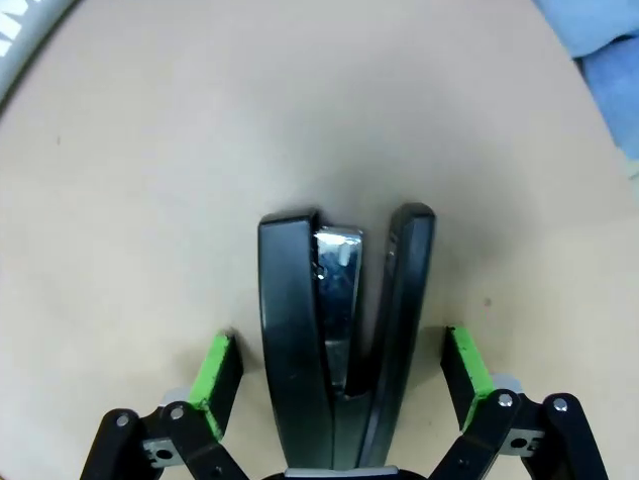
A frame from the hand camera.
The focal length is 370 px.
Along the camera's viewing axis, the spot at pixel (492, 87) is 12.3 cm out.
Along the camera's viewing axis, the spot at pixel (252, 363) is 14.4 cm out.
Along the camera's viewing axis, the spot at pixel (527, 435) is 8.0 cm out.
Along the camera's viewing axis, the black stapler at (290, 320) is 11.1 cm out.
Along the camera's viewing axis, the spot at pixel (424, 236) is 10.1 cm out.
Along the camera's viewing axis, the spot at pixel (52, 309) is 14.4 cm out.
